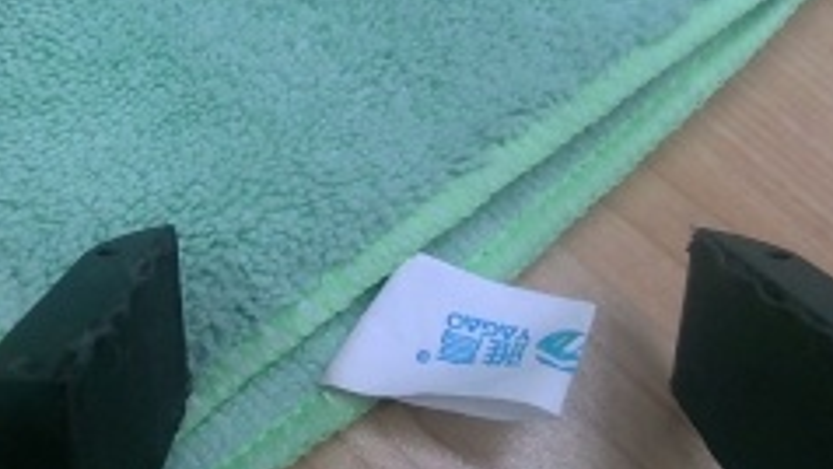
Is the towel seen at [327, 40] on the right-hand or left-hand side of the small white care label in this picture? left
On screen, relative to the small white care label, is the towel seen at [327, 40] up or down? up
